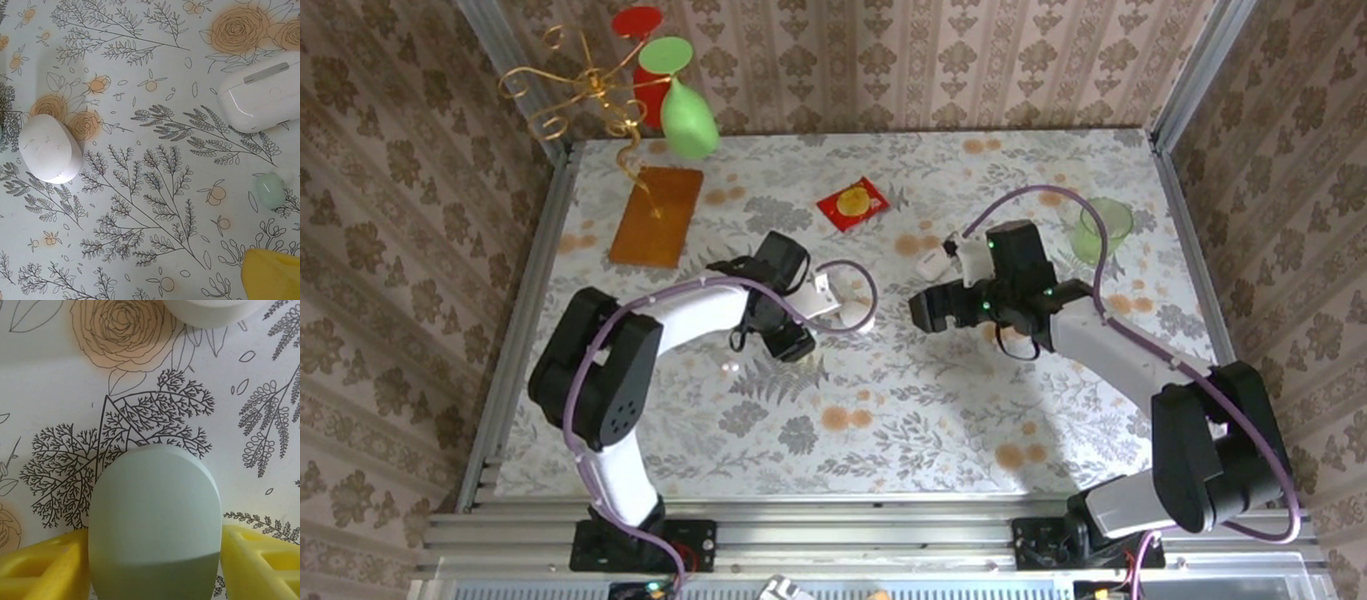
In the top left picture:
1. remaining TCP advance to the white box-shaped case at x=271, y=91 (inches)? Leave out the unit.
4.0
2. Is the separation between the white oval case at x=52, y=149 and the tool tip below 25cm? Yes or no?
Yes.
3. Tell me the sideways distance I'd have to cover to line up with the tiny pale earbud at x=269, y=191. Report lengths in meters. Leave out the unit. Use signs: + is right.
0.096
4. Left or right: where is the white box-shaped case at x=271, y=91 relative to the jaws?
right
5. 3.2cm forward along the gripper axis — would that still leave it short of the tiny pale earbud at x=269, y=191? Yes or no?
Yes.
